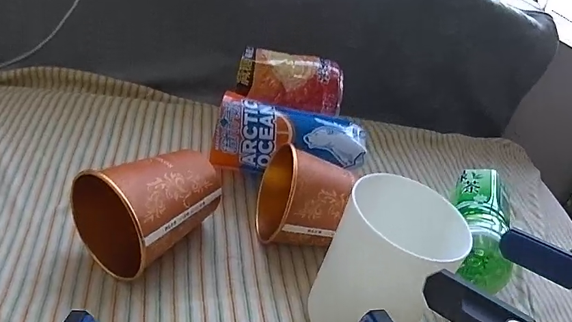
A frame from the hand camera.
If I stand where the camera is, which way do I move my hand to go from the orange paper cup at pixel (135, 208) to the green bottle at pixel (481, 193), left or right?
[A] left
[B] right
B
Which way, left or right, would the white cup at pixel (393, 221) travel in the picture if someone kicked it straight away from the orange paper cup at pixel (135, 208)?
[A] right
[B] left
A
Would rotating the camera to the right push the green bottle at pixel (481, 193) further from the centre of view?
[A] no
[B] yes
A
